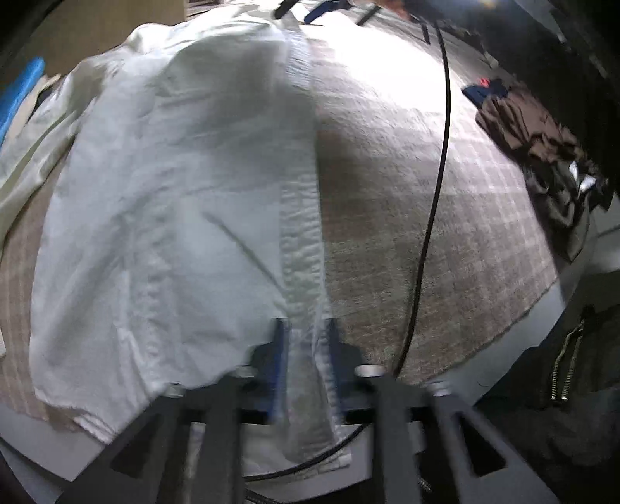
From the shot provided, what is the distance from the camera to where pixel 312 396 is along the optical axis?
0.436ft

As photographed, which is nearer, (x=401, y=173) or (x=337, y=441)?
(x=337, y=441)

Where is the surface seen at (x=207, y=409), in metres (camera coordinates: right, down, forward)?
(-0.033, 0.049, 0.062)

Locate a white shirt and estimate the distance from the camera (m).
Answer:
[174,193], 0.146 m

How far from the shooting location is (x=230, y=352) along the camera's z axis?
13.2 centimetres

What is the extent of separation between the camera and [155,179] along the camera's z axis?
0.145 meters

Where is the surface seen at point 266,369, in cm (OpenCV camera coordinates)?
(-1.6, 4.1, 8.3)

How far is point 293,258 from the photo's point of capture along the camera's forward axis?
0.498ft

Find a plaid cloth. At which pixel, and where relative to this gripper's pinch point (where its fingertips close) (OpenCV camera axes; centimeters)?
(381, 226), offset (5.5, -6.0, 4.0)

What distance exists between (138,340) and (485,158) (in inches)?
15.89

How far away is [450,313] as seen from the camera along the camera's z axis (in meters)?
0.166

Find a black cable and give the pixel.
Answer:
(440, 174)

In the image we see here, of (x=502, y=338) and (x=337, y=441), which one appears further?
(x=502, y=338)

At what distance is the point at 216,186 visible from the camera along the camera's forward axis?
6.02 inches

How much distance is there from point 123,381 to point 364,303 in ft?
0.589

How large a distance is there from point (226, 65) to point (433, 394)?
0.306 m

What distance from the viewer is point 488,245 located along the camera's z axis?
19.1cm

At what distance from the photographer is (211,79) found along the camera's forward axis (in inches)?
6.70

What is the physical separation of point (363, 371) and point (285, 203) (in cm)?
11.9

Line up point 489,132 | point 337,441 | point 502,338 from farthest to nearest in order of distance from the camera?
point 489,132 → point 502,338 → point 337,441
